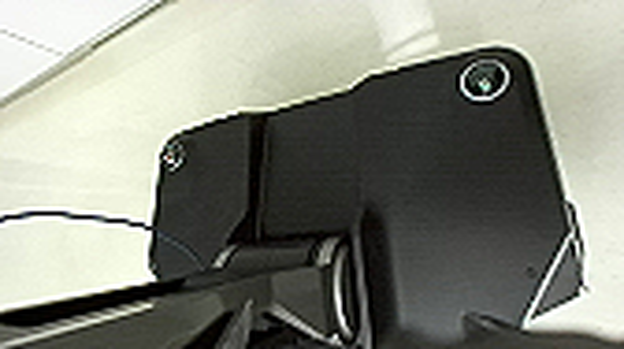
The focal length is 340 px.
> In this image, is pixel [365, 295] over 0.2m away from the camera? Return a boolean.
true
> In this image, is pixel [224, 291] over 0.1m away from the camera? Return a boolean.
true
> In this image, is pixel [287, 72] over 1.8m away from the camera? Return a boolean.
false
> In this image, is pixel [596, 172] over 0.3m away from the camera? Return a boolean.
true
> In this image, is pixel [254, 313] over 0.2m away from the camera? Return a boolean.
true
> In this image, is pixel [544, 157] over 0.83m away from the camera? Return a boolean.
false
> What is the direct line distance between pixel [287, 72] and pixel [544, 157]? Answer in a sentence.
A string stretched from pixel [287, 72] to pixel [544, 157] would measure 0.655m.
